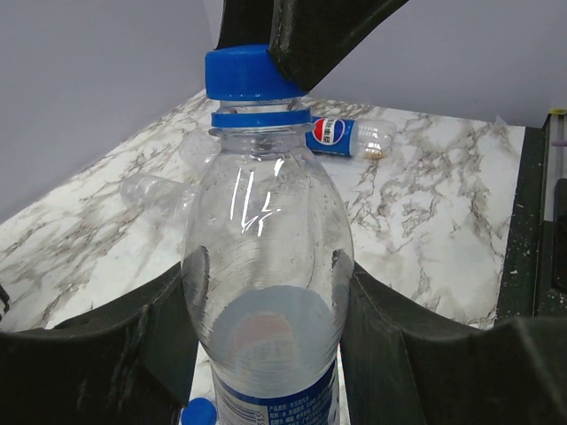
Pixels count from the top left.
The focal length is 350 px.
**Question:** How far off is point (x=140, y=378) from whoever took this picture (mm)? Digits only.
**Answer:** 77

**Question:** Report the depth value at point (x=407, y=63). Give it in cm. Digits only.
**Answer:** 66.8

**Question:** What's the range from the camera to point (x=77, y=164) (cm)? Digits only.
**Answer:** 65.6

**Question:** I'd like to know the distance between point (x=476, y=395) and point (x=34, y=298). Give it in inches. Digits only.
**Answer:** 20.8

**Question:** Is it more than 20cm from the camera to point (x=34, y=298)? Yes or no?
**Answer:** yes

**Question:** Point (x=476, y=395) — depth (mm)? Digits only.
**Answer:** 46

